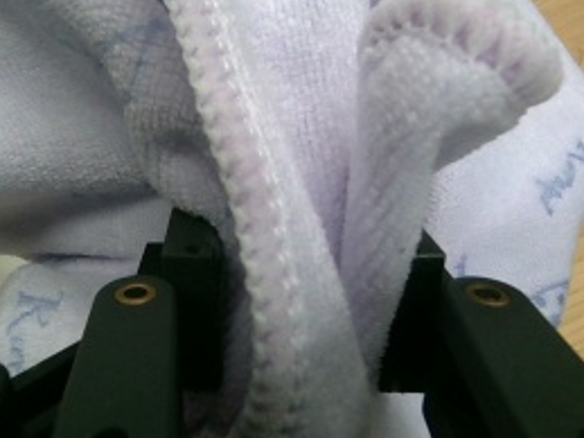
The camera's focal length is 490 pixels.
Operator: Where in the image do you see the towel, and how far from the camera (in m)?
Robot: (285, 165), 0.072 m
